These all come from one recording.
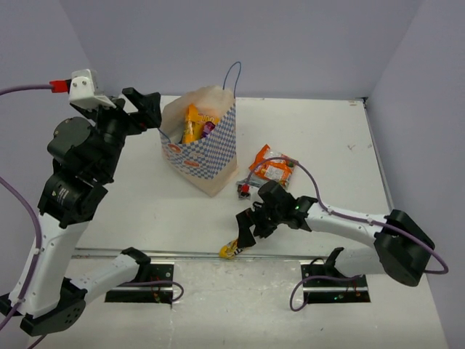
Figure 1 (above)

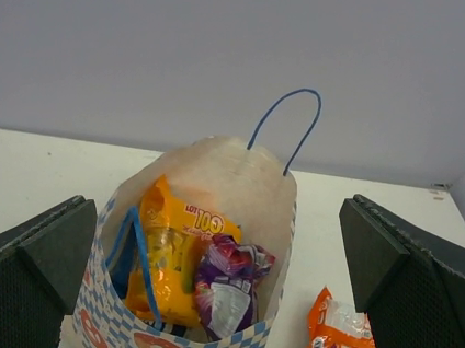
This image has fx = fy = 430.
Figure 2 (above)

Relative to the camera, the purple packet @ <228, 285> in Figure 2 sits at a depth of 50.3 cm.
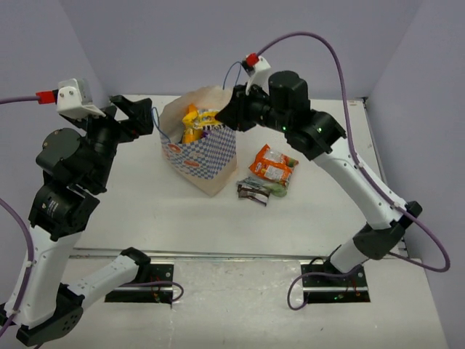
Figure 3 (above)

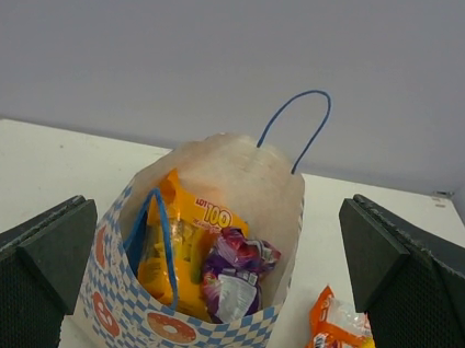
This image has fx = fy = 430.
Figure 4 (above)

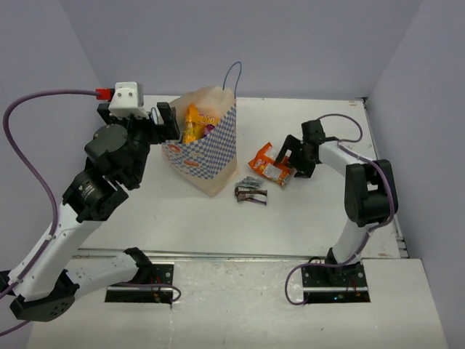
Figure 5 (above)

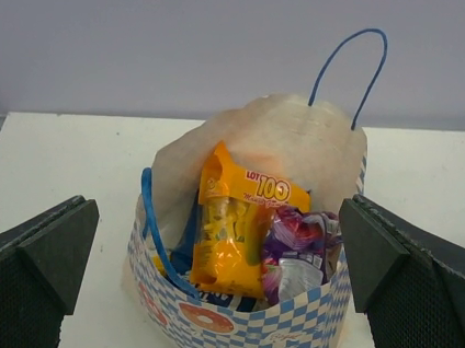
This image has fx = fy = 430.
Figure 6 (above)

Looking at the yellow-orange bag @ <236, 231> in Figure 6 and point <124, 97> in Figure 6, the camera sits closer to the yellow-orange bag @ <236, 231> in Figure 6.
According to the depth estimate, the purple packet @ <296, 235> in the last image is 46.8 cm from the camera.
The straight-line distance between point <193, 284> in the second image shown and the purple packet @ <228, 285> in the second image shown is 4.4 cm.
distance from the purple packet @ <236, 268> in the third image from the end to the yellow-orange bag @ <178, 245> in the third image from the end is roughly 7.6 cm
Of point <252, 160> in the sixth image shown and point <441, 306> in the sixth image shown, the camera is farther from point <252, 160> in the sixth image shown.
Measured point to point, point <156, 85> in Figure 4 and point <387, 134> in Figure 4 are 48.7 cm apart.
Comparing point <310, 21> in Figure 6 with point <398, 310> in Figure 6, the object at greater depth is point <310, 21> in Figure 6.
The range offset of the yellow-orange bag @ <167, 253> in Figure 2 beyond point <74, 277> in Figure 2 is 37.2 cm.
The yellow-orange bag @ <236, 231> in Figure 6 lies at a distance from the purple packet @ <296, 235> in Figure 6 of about 6.9 cm.
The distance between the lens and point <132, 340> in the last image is 55.4 cm.
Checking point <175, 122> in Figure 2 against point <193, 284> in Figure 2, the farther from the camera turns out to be point <175, 122> in Figure 2.
